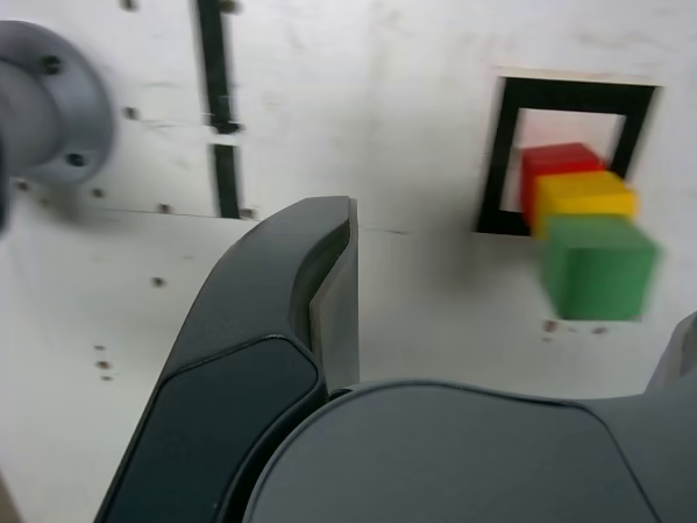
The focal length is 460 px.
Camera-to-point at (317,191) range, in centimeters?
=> Roughly 32.3 centimetres from the viewpoint.
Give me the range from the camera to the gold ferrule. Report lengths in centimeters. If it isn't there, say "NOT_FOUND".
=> NOT_FOUND
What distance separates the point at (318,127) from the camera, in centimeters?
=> 30.2 centimetres from the camera.
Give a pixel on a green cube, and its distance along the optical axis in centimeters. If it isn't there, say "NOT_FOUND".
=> (596,268), 21.2 centimetres
